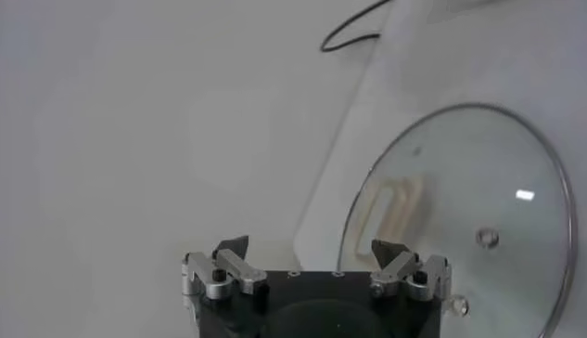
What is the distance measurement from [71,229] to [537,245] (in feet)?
2.090

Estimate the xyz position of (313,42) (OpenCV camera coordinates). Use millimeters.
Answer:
(39, -243, 586)

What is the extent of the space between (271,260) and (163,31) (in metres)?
0.468

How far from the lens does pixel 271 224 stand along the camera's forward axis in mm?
616

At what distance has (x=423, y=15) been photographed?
455 millimetres

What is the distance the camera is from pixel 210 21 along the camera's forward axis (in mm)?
530

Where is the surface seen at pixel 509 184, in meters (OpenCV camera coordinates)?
(0.163, 0.012, 0.228)

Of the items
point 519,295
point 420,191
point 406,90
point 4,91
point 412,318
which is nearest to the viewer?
point 412,318

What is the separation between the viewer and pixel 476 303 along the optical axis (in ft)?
0.723

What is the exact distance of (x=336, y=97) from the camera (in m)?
0.610

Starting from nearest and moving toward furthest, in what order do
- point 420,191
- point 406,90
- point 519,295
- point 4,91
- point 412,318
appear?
point 412,318 → point 519,295 → point 420,191 → point 406,90 → point 4,91

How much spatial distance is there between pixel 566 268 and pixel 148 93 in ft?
1.868

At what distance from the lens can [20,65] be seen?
476 millimetres

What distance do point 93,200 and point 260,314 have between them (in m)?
0.516

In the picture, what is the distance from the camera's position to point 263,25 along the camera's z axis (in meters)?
0.554

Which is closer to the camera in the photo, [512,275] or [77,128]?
[512,275]

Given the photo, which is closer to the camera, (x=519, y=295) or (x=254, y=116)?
(x=519, y=295)

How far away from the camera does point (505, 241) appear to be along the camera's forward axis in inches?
8.52

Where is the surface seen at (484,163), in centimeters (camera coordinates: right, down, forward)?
(16.1, -0.4, 25.4)

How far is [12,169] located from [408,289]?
620 millimetres

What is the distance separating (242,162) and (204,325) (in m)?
0.462

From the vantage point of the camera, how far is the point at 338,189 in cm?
51.3
